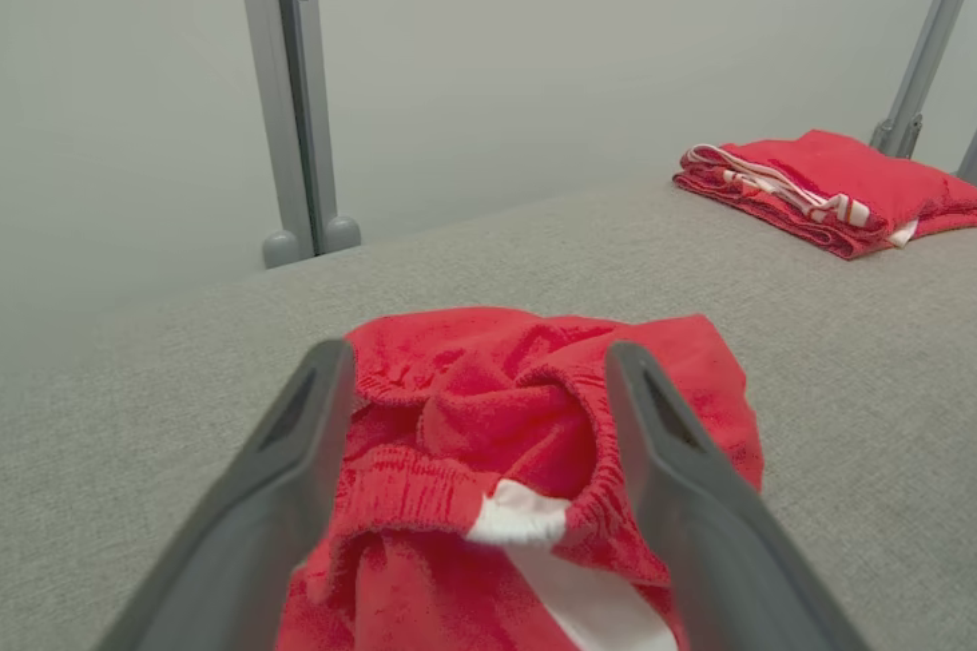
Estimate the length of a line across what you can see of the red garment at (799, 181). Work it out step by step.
Physical span ~ 18.6 cm
Endpoints: (699, 145), (939, 231)
Span in pixels = sqrt((939 - 699)**2 + (231 - 145)**2) = 255 px
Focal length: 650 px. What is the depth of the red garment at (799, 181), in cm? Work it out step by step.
Depth = focal length * physical span / span in pixels = 650 * 18.6 / 255 = 47.4 cm
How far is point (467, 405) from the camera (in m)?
0.183
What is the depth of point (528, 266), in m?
0.415
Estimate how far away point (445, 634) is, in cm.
14.1
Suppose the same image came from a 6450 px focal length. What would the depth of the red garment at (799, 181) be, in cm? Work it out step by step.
Depth = focal length * physical span / span in pixels = 6450 * 18.6 / 255 = 470.5 cm
